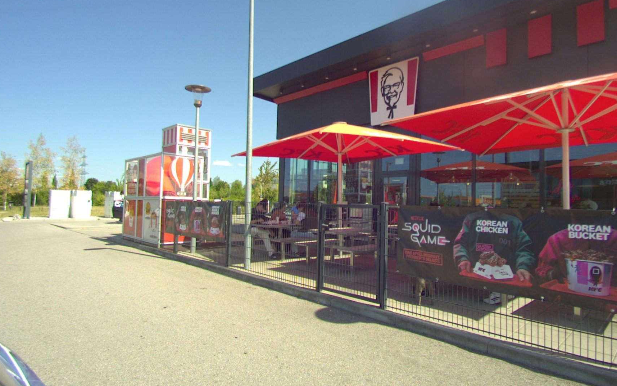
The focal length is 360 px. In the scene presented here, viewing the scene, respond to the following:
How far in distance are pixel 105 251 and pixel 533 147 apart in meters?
10.6

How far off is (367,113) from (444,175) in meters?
5.12

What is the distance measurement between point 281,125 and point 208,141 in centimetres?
451

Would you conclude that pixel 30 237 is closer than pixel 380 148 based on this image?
No

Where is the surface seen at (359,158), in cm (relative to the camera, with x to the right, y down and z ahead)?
(150, -100, 1059)

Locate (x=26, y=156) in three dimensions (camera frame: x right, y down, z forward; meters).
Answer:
(-34.39, -4.36, 42.89)

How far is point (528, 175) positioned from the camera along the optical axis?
13260mm

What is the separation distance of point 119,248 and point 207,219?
4.37 meters

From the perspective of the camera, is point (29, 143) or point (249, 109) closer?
point (249, 109)

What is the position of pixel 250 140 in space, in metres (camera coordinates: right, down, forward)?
(-1.12, -0.99, 6.87)

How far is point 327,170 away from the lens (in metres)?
36.6

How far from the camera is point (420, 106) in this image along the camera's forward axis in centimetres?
1145

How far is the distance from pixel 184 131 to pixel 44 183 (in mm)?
43618

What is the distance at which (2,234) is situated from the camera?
15105 millimetres

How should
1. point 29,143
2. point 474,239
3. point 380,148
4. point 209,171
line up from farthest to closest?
point 29,143, point 209,171, point 380,148, point 474,239

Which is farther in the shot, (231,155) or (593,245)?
(231,155)

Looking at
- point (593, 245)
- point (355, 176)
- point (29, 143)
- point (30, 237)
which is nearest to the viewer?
point (593, 245)

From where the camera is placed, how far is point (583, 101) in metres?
5.89

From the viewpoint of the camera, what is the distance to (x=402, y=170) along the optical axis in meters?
11.9

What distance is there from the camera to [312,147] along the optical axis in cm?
953

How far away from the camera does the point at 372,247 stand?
1034cm

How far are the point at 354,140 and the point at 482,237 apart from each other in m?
4.81

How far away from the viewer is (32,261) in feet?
27.2
